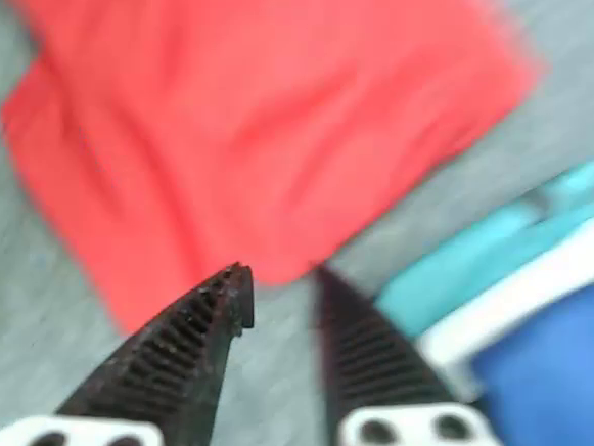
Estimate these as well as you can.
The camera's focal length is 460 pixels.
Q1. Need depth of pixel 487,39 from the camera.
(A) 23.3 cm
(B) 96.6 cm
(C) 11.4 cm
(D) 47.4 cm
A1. (A) 23.3 cm

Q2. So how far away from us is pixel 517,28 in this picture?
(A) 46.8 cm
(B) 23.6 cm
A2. (B) 23.6 cm

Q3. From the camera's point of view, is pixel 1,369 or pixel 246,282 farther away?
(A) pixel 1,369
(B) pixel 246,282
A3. (A) pixel 1,369

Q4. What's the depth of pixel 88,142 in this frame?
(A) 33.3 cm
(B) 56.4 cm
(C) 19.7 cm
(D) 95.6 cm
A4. (C) 19.7 cm

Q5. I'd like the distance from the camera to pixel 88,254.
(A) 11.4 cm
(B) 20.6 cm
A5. (B) 20.6 cm

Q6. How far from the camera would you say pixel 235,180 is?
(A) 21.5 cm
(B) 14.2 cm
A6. (A) 21.5 cm

